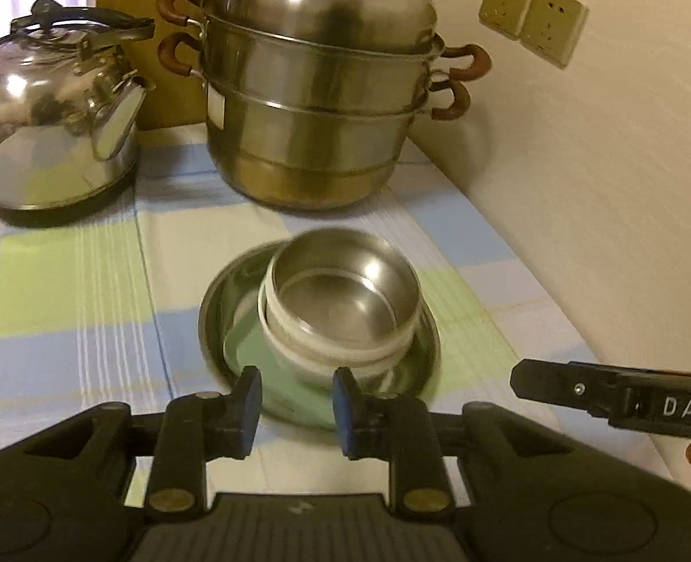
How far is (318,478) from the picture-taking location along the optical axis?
0.316m

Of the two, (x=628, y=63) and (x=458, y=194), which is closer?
(x=628, y=63)

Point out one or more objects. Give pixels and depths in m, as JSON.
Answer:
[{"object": "shallow steel plate", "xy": [218, 320], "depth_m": 0.365}, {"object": "steel kettle", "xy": [56, 117], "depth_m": 0.352}, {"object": "tiered steel steamer pot", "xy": [317, 99], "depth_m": 0.411}, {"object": "steel bowl", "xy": [346, 289], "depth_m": 0.359}, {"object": "white-rimmed bowl", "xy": [283, 331], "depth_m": 0.300}]

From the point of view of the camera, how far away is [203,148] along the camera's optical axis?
1.906 feet

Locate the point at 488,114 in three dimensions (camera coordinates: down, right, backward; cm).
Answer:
(-24.2, 21.5, -58.1)

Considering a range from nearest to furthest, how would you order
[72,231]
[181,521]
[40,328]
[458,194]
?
[181,521]
[40,328]
[72,231]
[458,194]

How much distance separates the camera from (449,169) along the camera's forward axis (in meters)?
0.680

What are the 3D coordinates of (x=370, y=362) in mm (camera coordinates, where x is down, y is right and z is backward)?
(59, 19, -310)

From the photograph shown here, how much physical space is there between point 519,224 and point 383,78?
29.4 cm

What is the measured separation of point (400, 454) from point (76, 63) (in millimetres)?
463

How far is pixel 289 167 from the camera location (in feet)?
1.532

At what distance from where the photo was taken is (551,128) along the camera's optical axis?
0.491 metres

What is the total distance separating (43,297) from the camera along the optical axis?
357mm

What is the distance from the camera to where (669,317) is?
386 mm

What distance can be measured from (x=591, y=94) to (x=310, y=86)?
334 mm

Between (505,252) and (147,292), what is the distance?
45.9 cm

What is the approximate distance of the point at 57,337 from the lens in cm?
33.5

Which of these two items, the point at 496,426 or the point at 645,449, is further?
the point at 645,449
